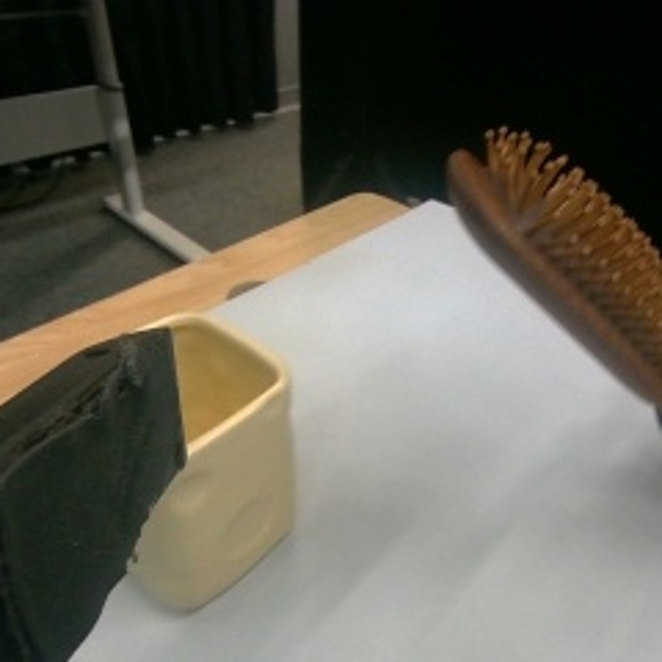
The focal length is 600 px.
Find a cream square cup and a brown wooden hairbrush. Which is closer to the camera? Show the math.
Cream square cup: pixel (222, 514), depth ≈ 25.7 cm
Brown wooden hairbrush: pixel (566, 244), depth ≈ 20.9 cm
Comparison: 20.9 < 25.7
Answer: brown wooden hairbrush
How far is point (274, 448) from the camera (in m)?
0.27
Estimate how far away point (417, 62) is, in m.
1.31
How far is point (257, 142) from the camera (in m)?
2.37
